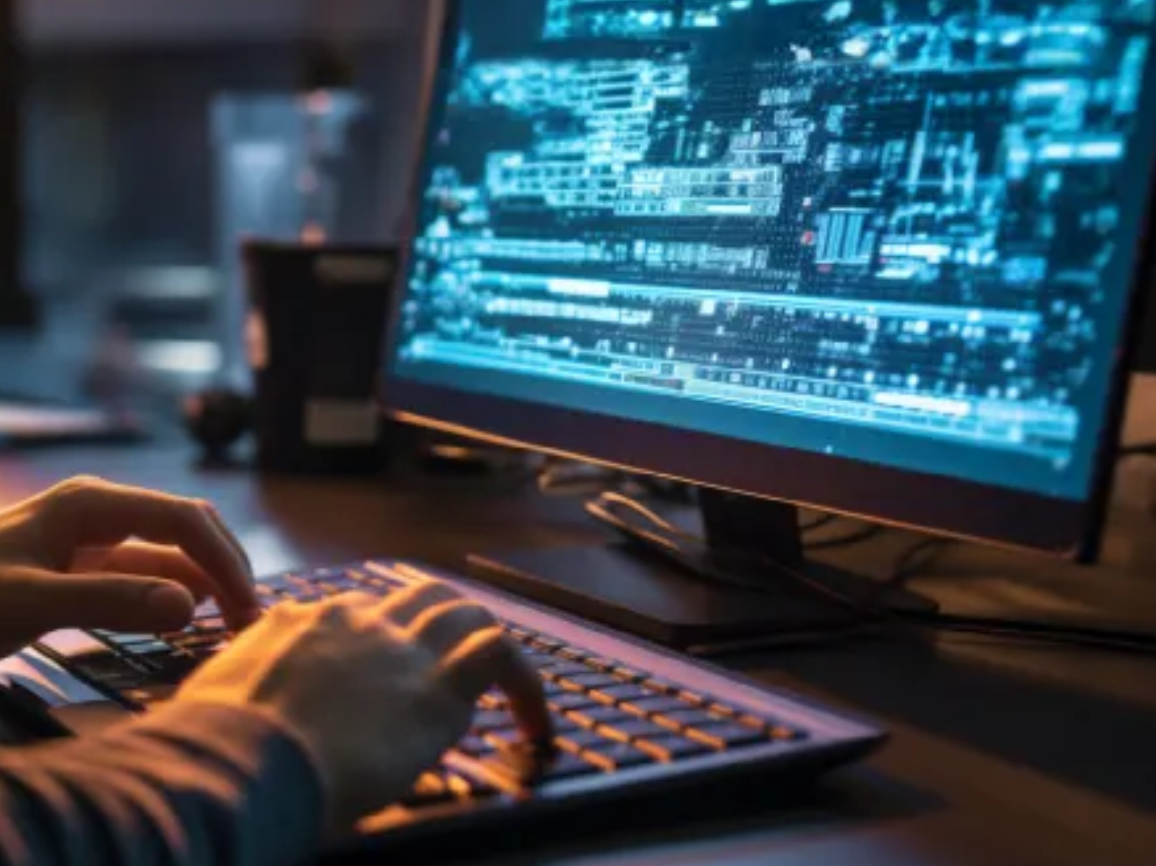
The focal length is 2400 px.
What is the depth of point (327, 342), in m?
1.63
